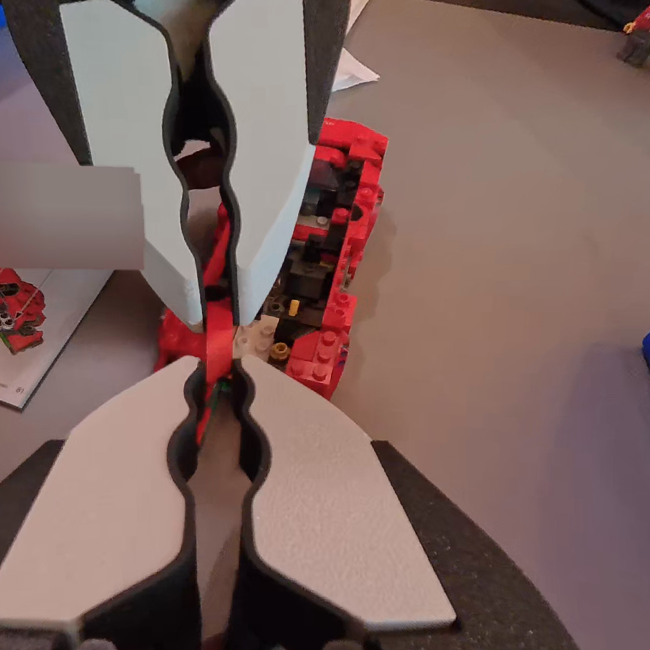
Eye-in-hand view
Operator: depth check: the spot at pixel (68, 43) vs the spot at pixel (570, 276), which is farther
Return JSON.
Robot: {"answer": "spot at pixel (570, 276)"}
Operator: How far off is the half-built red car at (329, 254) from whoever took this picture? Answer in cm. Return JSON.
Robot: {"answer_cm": 22.5}
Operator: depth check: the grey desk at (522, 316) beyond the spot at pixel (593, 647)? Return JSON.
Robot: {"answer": true}
